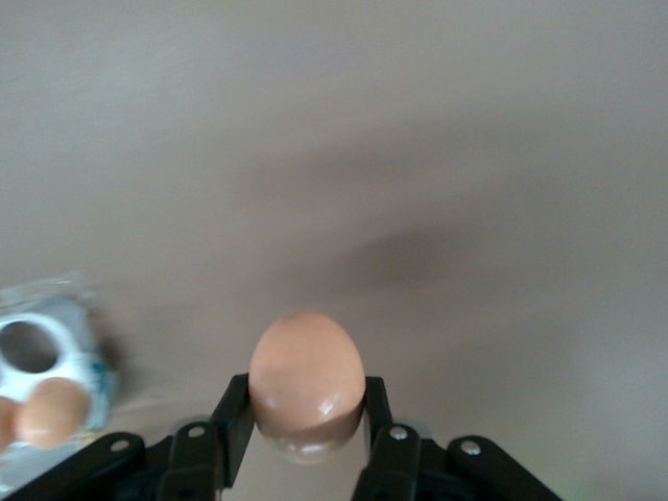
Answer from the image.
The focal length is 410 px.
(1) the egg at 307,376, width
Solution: ~0.042 m
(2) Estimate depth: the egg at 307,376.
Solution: ~0.141 m
